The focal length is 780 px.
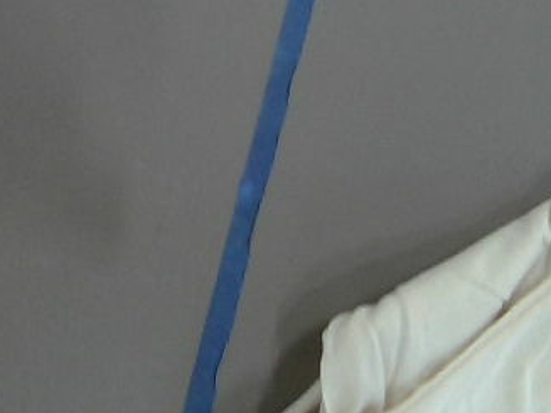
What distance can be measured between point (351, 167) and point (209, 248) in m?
0.059

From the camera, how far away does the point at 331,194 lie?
0.272m

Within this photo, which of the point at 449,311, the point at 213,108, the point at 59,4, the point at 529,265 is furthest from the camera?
the point at 529,265

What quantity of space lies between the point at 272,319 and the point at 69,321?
0.068 metres

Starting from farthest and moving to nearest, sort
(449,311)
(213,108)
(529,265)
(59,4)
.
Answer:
(529,265), (449,311), (213,108), (59,4)

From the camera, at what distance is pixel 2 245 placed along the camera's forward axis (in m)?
0.222

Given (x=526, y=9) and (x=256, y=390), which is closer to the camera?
(x=256, y=390)

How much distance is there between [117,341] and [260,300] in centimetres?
4.9

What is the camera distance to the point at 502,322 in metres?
0.284

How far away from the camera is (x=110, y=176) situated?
235 mm

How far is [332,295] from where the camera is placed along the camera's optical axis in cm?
27.5

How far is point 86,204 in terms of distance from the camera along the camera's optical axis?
23.2cm

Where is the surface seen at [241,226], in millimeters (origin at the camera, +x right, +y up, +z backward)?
(-11, -7, -257)

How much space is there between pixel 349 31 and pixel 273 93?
0.037 metres

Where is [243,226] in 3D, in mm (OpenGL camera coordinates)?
(-11, -7, -257)

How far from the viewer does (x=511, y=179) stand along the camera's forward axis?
1.014ft

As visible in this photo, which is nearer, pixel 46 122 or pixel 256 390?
pixel 46 122

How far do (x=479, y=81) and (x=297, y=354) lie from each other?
123 mm

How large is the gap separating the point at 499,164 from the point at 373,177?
5.8 centimetres

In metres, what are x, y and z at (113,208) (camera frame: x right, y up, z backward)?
(-0.049, -0.001, -0.236)

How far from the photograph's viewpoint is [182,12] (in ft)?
0.791

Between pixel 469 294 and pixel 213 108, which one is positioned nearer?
pixel 213 108

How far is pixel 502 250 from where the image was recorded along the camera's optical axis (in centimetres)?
29.0
